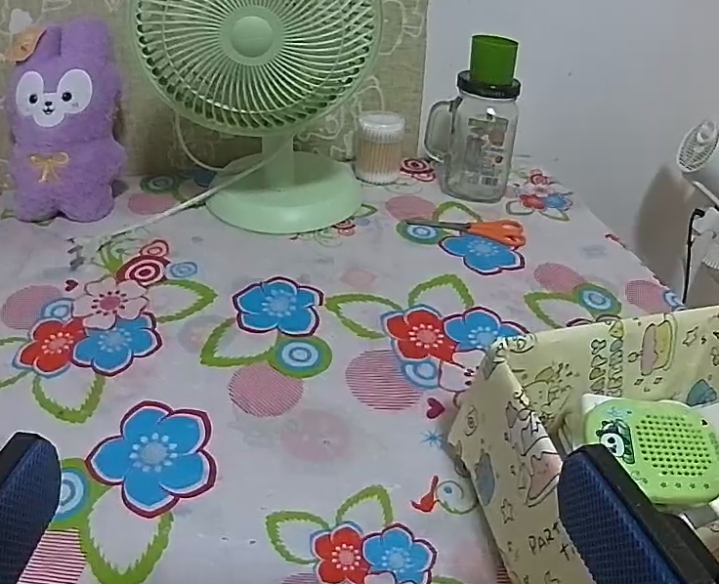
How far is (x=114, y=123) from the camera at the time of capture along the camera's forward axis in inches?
26.41

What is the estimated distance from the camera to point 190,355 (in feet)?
1.481

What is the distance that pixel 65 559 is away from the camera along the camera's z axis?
0.296m

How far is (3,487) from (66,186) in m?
0.576

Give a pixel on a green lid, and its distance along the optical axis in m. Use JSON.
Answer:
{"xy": [493, 61], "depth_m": 0.609}

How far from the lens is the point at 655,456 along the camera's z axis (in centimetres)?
29.2

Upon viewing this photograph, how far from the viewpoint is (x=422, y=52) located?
727 millimetres

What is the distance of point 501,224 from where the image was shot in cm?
65.6

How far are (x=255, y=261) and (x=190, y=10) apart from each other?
241mm

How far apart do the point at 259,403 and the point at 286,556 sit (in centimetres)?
12.4

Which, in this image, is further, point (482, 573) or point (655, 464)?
point (482, 573)

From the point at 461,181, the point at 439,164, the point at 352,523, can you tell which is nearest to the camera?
the point at 352,523

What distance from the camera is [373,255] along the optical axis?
23.07 inches

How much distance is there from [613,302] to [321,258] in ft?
0.943

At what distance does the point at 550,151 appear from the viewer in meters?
0.865

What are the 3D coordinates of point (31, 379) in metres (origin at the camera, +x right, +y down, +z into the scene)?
(-0.250, 0.070, 0.411)

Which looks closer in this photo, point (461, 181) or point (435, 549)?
point (435, 549)

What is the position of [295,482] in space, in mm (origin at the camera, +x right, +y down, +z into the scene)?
(-39, 120, 365)

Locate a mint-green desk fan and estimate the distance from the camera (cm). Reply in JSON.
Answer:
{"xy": [257, 55], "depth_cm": 46.4}

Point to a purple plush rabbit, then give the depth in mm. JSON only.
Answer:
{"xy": [62, 122], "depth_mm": 557}
